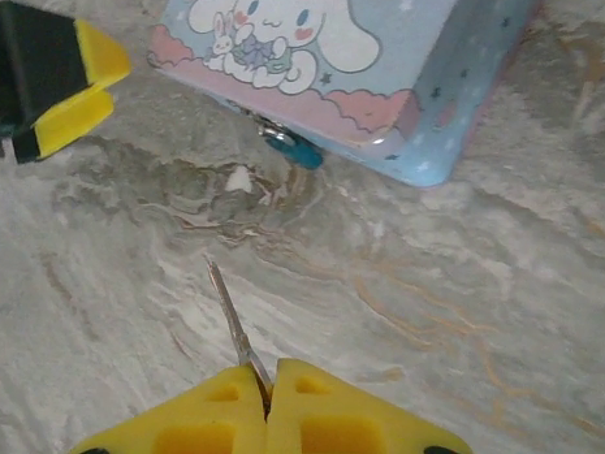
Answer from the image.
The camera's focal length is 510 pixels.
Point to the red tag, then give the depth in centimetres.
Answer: not in the image
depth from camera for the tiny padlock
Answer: 27.8 centimeters
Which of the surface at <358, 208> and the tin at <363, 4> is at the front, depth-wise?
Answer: the tin at <363, 4>
